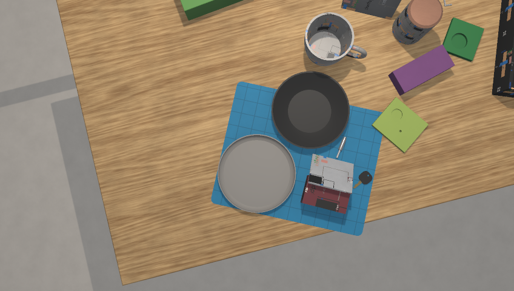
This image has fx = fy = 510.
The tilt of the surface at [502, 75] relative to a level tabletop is 90°.
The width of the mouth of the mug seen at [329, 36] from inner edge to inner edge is 9 centimetres.
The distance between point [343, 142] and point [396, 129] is 11 centimetres.
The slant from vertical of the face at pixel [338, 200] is 90°.
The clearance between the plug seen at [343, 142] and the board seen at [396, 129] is 6 centimetres.
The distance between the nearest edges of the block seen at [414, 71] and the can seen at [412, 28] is 3 centimetres.
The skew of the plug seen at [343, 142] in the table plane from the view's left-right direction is 68°.
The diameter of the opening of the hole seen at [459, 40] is 3 centimetres.
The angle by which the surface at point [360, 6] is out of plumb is 14°.
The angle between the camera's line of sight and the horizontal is 86°.
